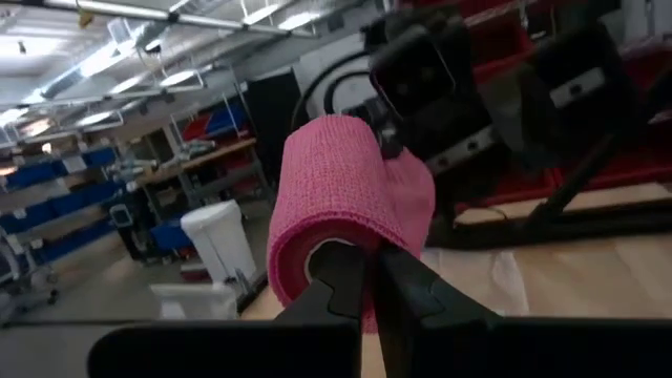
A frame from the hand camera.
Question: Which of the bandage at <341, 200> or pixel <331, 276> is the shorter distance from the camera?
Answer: pixel <331, 276>

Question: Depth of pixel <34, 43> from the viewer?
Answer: 418.9 centimeters

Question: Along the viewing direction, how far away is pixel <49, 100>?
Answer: 485.4 centimeters

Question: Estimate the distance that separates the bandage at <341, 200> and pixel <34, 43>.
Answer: 586.6 centimeters

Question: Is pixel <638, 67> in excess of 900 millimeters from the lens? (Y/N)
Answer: Y

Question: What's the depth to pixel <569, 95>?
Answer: 19.2 centimeters

